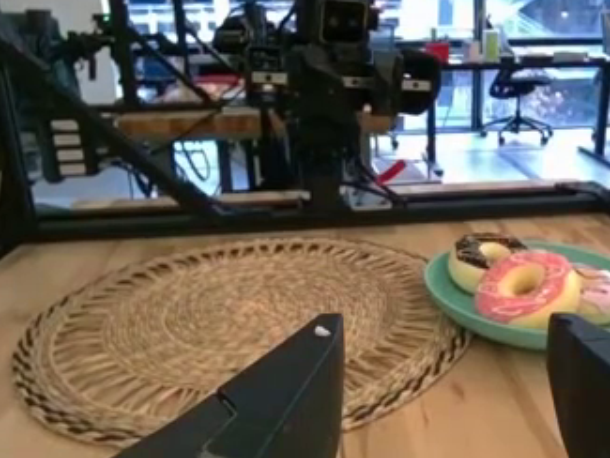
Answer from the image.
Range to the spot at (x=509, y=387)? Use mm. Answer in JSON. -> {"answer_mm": 408}
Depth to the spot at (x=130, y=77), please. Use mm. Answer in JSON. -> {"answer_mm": 2063}
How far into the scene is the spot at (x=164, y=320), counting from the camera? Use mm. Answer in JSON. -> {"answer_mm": 546}
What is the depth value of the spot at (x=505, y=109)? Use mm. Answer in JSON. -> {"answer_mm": 4195}
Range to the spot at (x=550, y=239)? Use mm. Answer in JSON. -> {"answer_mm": 680}
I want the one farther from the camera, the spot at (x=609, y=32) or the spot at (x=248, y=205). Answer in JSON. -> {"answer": "spot at (x=609, y=32)"}
